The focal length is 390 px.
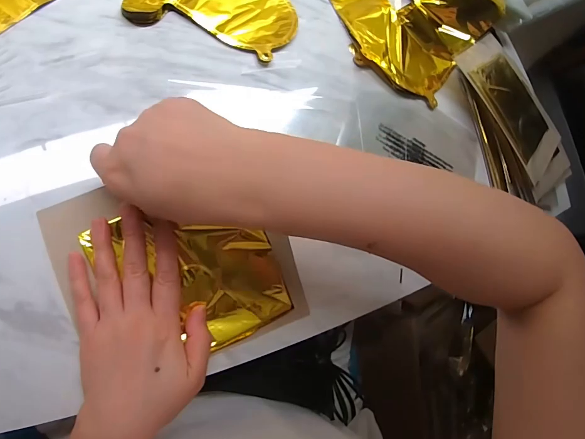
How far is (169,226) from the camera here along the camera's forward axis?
0.300 metres

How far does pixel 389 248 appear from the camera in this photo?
210 millimetres

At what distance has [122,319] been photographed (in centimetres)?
25.8

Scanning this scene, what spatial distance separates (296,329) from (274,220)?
16.5 centimetres

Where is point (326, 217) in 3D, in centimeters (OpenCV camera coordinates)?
(1.8, -0.1, 20.5)

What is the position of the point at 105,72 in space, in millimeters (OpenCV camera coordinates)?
(-164, -141, 307)

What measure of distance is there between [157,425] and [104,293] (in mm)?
109

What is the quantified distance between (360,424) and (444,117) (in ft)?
1.471

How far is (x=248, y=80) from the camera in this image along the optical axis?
36.1cm

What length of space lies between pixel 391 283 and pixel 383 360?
47.2 centimetres

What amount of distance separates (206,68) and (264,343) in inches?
10.25

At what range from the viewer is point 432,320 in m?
0.785

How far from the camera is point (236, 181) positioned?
204 millimetres

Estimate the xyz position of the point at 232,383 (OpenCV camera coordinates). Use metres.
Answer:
(-0.065, 0.187, 0.410)

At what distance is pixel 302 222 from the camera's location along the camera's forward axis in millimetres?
205

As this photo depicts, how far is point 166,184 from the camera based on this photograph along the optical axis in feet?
0.684

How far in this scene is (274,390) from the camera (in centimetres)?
41.4
